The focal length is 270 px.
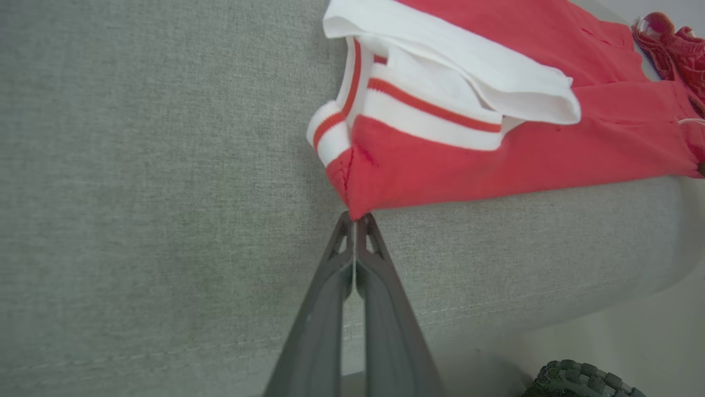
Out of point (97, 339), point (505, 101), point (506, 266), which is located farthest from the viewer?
point (506, 266)

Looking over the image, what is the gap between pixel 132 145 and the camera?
0.318 ft

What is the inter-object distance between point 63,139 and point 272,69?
0.083 meters

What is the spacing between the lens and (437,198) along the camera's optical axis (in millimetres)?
130

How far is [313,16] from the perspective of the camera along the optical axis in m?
0.139

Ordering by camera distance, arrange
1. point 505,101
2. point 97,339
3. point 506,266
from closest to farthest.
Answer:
point 97,339 < point 505,101 < point 506,266

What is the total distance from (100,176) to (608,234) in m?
0.296

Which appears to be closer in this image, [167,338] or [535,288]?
[167,338]

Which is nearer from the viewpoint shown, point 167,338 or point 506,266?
point 167,338

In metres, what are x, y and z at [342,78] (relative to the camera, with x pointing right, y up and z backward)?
(-0.004, 0.057, -0.133)

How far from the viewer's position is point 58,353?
0.083 metres

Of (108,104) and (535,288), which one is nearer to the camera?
(108,104)

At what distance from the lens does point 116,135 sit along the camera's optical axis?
96 mm

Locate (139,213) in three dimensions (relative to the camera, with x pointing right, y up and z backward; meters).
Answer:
(-0.076, -0.007, -0.095)

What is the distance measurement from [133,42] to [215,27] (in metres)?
0.034

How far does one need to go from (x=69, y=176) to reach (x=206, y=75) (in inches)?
2.45

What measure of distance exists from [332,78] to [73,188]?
4.41 inches

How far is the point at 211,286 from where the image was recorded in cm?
10.2

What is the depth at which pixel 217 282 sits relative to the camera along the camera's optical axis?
4.03 inches

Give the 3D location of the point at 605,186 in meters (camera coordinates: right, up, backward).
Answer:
(0.196, 0.004, -0.196)

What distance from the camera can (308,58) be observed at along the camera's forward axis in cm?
13.1

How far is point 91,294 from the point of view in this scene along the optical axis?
0.089m

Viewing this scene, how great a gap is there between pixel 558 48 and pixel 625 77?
0.084 meters
